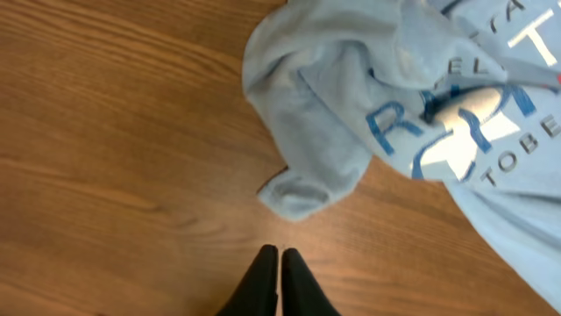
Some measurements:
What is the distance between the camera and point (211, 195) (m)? 0.277 m.
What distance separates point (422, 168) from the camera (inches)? 7.8 in.
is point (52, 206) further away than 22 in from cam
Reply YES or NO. NO.
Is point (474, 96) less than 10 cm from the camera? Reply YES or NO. NO.
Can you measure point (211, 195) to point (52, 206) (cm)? 18.5 cm.
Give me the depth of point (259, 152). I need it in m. 0.254 m.
